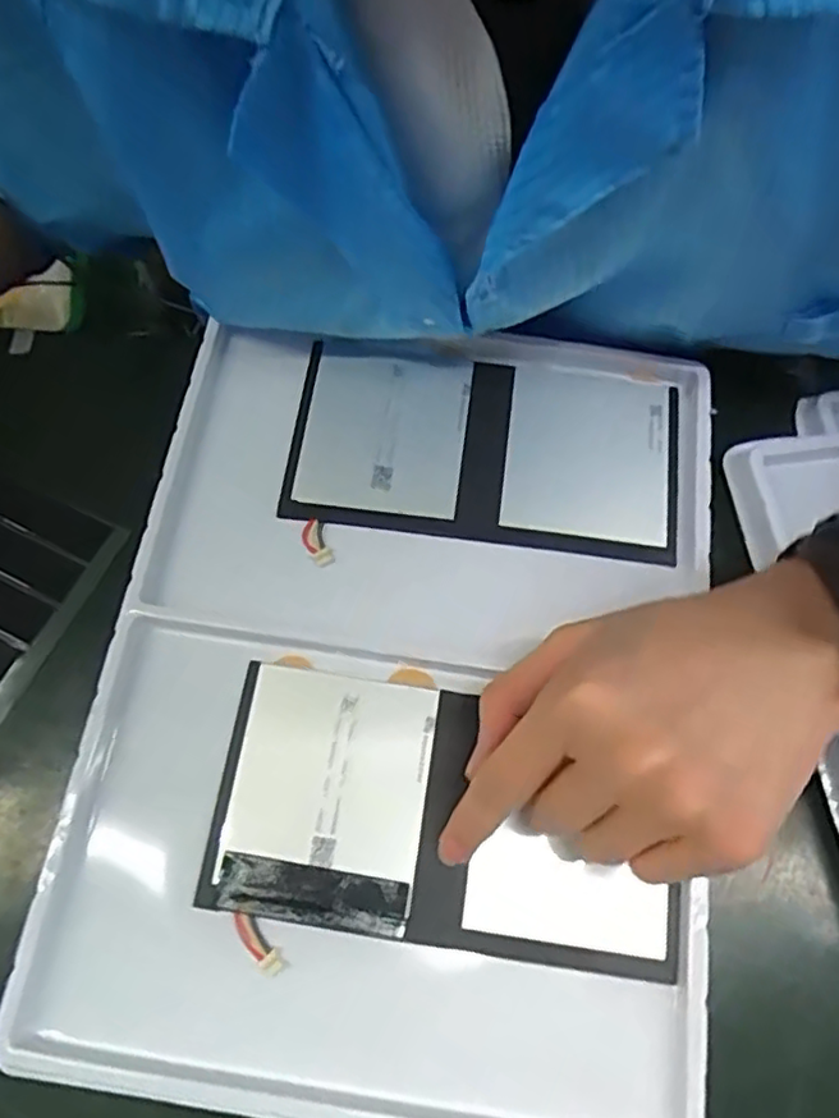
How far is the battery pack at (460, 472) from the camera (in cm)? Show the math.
Opposite edges: (293, 429), (677, 477)
Actual size ~ 17.6 cm
Size in pixels = sqrt((677 - 293)**2 + (477 - 429)**2) = 387 px
Focal length ~ 760 px
Depth = focal length * actual size / size in pixels = 760 * 17.6 / 387 = 34.6 cm
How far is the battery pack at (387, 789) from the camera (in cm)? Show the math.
Opposite edges: (214, 813), (679, 889)
Actual size ~ 18.0 cm
Size in pixels = sqrt((679 - 214)**2 + (889 - 813)**2) = 471 px
Depth = focal length * actual size / size in pixels = 760 * 18.0 / 471 = 29.0 cm
